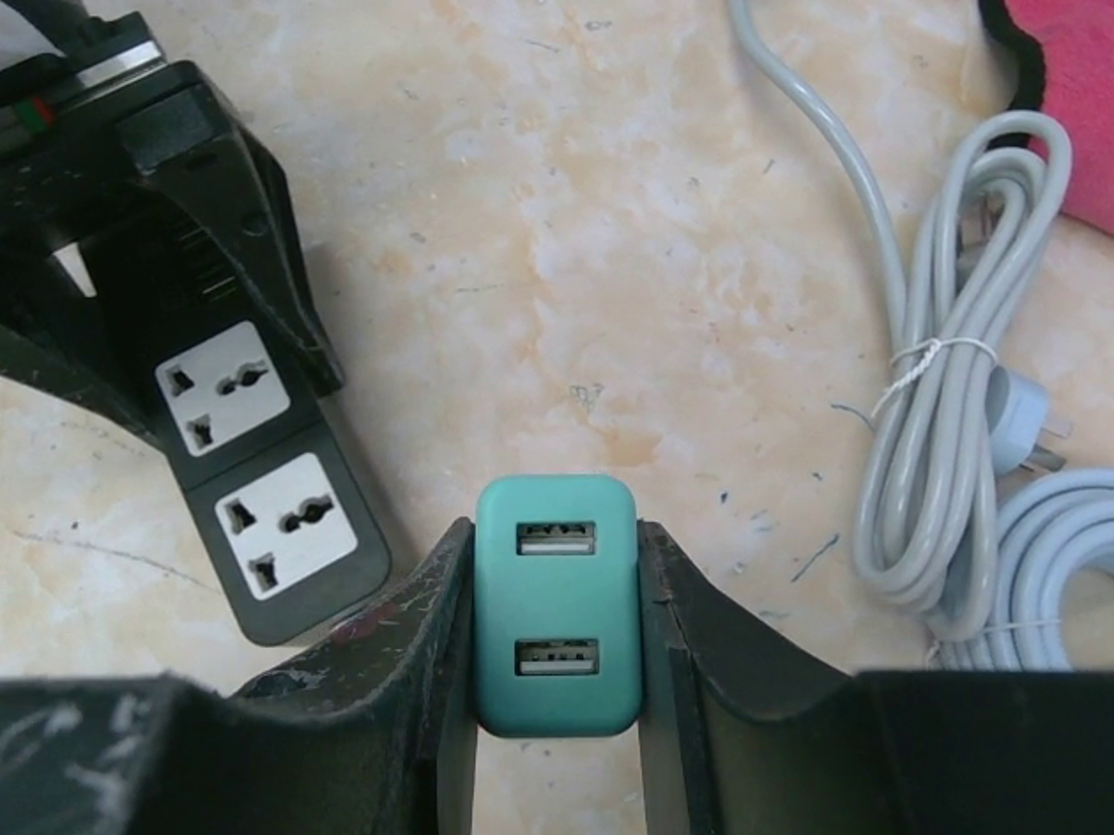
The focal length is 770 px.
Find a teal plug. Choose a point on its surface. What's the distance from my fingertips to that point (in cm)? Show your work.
Where the fingertips would meet: at (568, 535), depth ~ 14.9 cm
Teal plug: at (554, 520), depth ~ 11.7 cm
Ahead = object depth - fingertip depth = 11.7 - 14.9 = -3.2 cm
Right of the fingertips ~ -0.1 cm
Down from the fingertips ~ -0.7 cm
Distance = sqrt(ahead**2 + right**2 + down**2) = sqrt((-3.2)**2 + (-0.1)**2 + (-0.7)**2) = 3.3 cm
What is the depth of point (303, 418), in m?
0.234
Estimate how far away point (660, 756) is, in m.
0.095
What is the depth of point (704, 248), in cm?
29.3
